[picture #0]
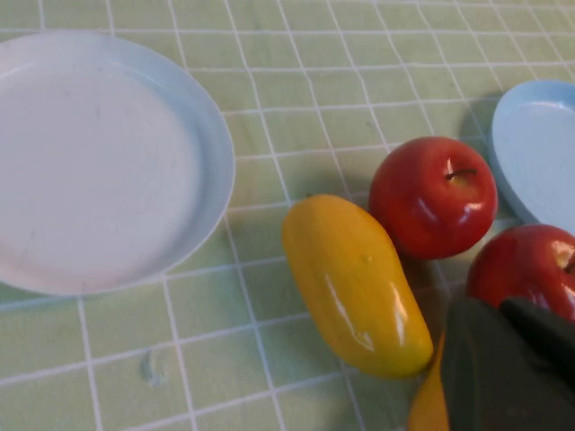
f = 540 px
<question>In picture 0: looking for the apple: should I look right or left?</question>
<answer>right</answer>
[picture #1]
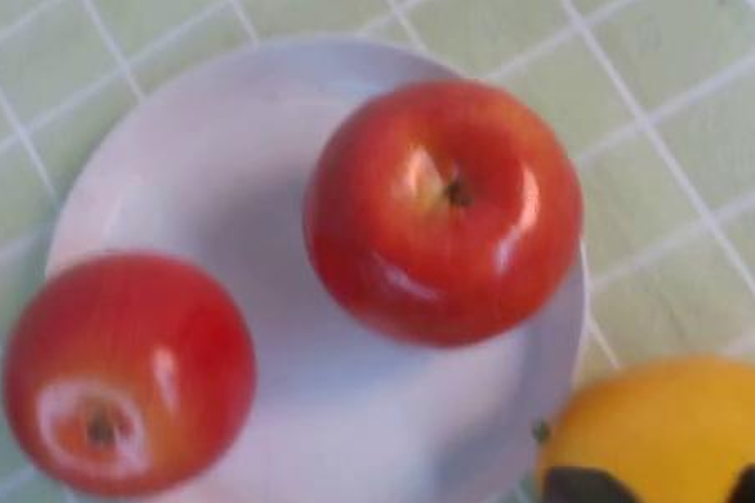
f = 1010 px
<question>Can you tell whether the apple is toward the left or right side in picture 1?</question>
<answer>left</answer>
